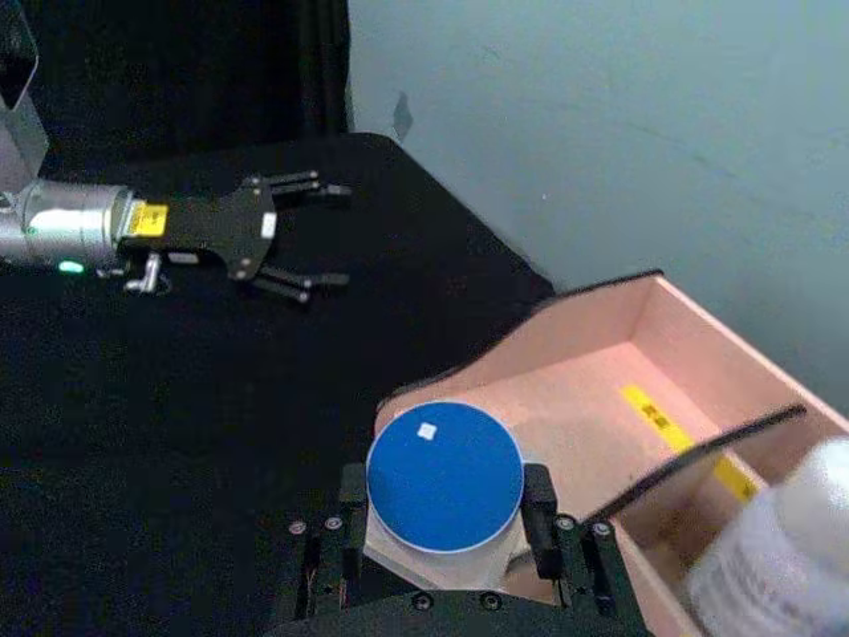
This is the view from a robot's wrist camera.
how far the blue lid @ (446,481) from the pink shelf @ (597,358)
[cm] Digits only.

21.5

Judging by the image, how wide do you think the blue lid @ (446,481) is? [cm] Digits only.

4.6

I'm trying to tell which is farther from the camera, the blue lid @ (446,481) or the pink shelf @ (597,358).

pink shelf

